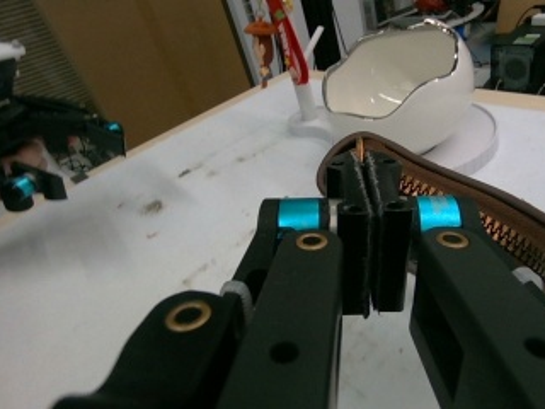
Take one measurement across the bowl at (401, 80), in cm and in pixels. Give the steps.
Actual size ≈ 12.6 cm
Opposite edges: (327, 111), (472, 73)
Apparent size = √((472 − 327)² + (111 − 73)²) = 150 px
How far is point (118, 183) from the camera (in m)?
0.473
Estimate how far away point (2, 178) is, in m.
0.277
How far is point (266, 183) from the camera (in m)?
0.389
